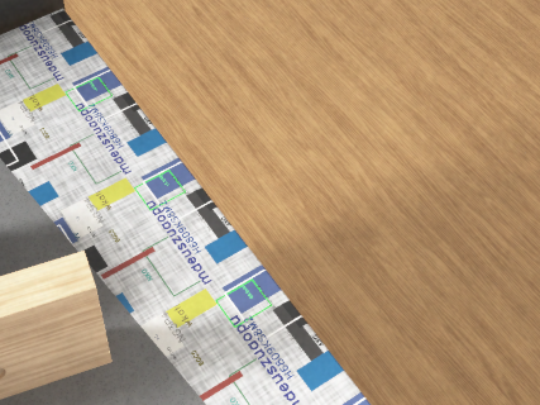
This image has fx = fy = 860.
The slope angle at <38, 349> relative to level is 90 degrees.
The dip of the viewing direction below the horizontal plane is 57 degrees.
